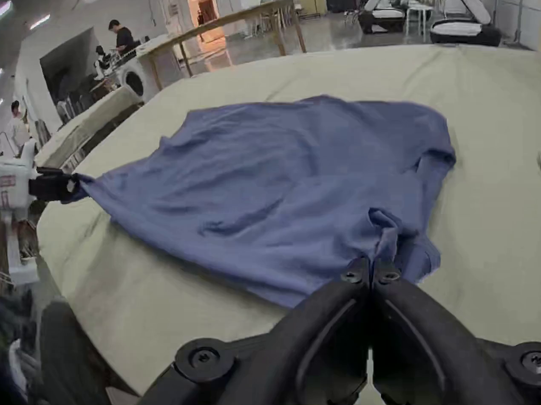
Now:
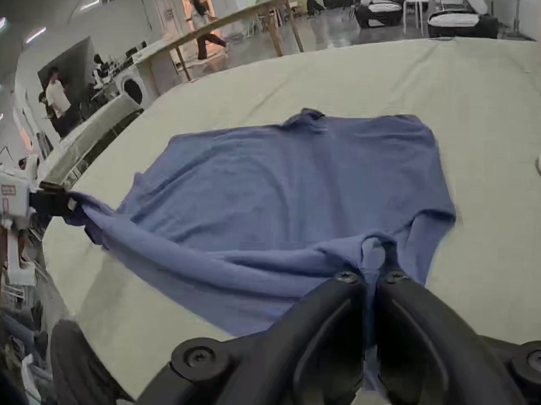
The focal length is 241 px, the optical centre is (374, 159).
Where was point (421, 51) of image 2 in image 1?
[427, 55]
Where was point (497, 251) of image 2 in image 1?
[505, 235]
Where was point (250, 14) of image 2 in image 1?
[255, 13]
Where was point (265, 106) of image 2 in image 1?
[274, 99]
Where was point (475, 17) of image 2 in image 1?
[478, 27]
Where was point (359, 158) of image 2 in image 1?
[371, 148]
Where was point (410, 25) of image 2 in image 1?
[412, 32]
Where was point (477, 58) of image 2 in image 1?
[481, 64]
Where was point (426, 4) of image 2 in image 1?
[429, 12]
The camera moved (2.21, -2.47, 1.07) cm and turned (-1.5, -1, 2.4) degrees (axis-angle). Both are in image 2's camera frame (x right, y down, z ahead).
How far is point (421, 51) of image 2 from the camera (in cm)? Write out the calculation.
Match in image 1: (427, 55)
Lens distortion: too large to triangulate
Estimated depth ≈ 74.8 cm
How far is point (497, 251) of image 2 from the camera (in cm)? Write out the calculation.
Match in image 1: (505, 235)
Lens distortion: too large to triangulate
Estimated depth ≈ 21.8 cm
